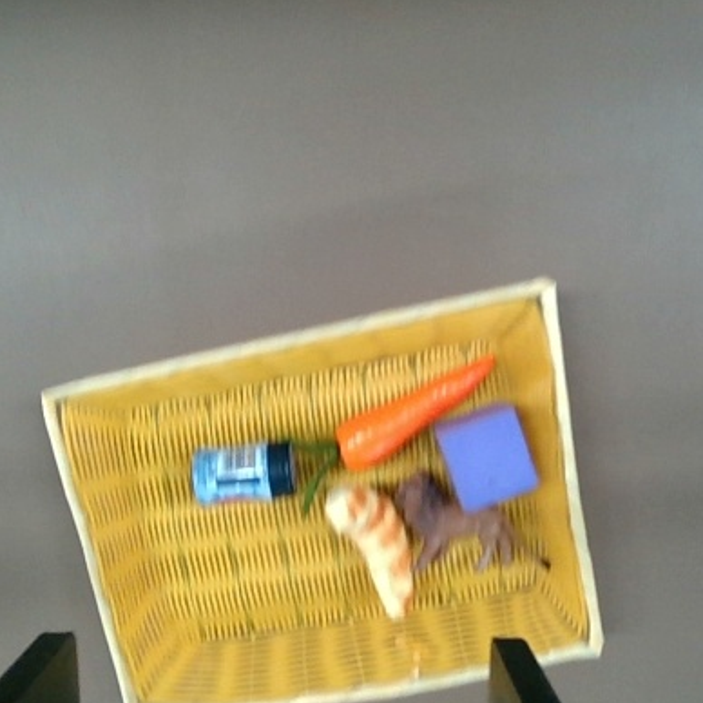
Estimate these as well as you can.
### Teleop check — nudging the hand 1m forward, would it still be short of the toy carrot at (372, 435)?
No

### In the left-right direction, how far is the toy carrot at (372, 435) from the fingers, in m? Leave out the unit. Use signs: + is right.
0.04

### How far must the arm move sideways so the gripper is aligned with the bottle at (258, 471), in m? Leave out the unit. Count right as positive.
-0.05

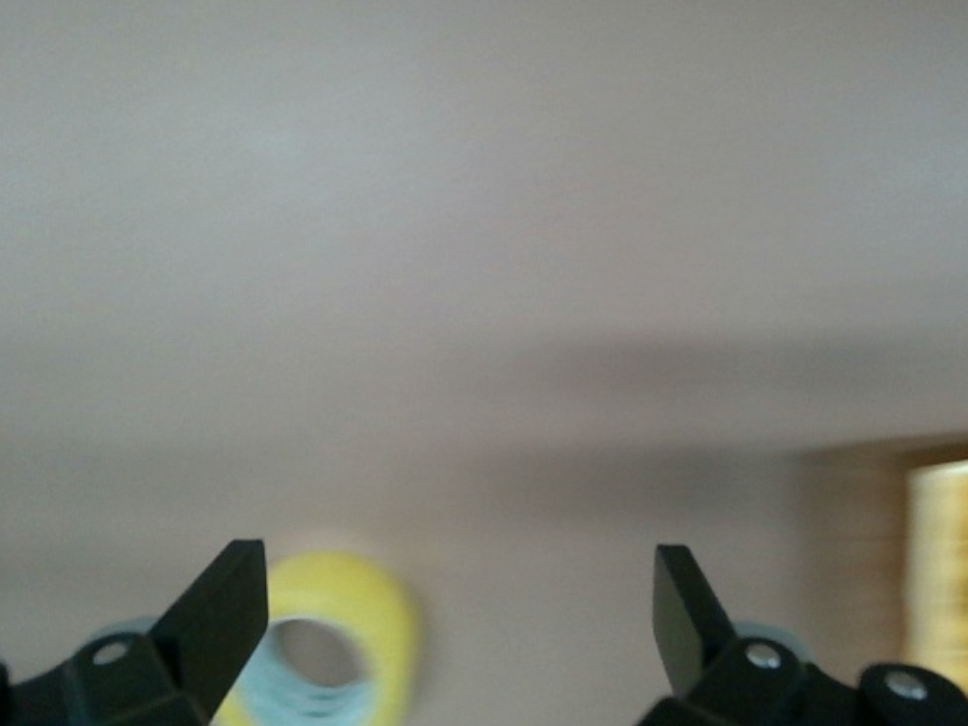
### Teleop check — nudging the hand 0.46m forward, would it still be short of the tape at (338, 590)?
No

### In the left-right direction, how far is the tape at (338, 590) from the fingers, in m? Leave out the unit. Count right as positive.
-0.09

